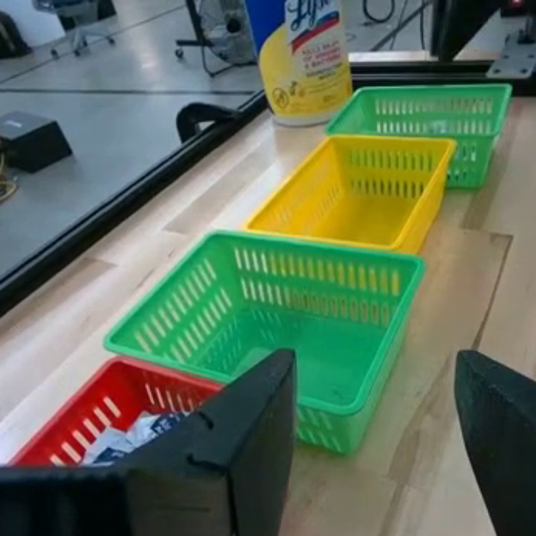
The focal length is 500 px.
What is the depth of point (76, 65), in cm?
460.0
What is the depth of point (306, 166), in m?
0.399
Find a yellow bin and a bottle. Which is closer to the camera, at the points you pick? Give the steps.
Yellow bin: at (356, 200), depth ≈ 44.6 cm
Bottle: at (298, 30), depth ≈ 53.5 cm
Depths: 44.6 < 53.5
Closer: yellow bin
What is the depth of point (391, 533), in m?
0.225
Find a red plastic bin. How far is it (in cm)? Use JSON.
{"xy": [133, 386], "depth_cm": 26.1}
